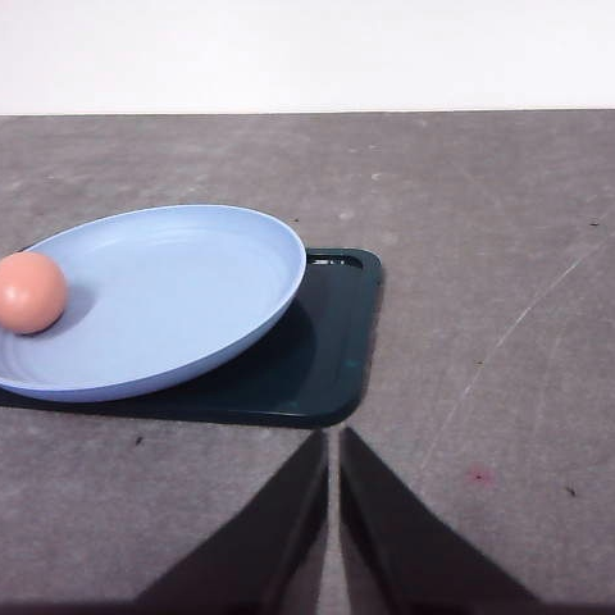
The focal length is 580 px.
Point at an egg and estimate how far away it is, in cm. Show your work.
Position in the image: (27, 292)
Edges: (25, 251), (25, 335)
Size in the image = 335 - 251 = 84 px
Real size ~ 5.0 cm
Distance = focal length * real size / size in the image = 580 * 5.0 / 84 = 34.5 cm
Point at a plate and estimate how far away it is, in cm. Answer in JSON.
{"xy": [181, 301], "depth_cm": 35.8}
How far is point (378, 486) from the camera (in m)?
0.095
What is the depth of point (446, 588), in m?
0.068
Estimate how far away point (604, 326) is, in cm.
33.1
